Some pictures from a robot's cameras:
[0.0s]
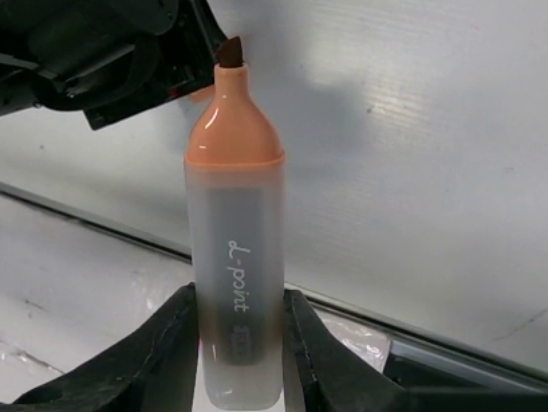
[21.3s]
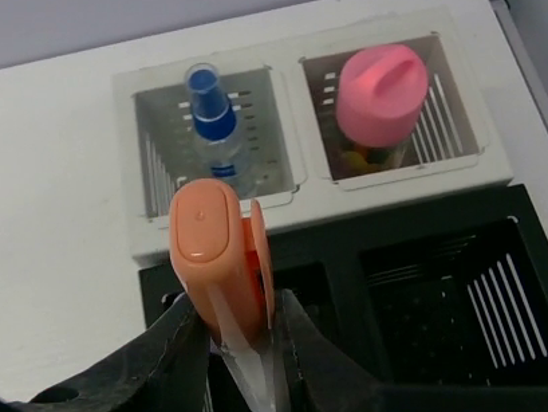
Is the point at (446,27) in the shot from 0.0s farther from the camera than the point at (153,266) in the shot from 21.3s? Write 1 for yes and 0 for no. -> 1
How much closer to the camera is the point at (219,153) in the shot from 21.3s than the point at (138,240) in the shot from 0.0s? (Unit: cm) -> 16.0 centimetres
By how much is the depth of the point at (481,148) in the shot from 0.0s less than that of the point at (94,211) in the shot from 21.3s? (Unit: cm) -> 5.5 centimetres
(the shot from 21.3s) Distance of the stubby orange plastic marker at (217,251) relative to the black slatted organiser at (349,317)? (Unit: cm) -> 14.7 centimetres
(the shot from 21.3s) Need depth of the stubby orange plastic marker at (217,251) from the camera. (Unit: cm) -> 9.8 centimetres
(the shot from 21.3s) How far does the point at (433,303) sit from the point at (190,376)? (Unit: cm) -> 25.6 centimetres
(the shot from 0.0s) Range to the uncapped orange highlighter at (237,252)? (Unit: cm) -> 12.5 centimetres
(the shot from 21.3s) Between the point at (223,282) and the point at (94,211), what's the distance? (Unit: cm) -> 32.5 centimetres
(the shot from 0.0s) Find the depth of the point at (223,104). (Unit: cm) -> 11.3 centimetres
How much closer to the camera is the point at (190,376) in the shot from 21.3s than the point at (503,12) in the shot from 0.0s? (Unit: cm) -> 22.1 centimetres
